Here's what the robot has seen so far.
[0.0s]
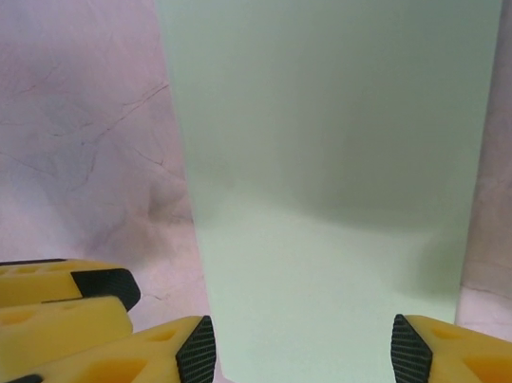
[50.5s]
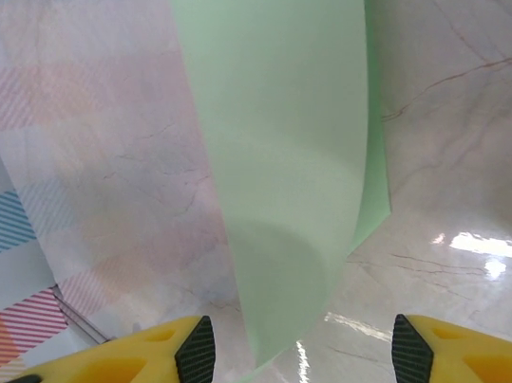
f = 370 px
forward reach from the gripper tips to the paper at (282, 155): 7cm
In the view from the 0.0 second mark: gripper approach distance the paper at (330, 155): 3cm
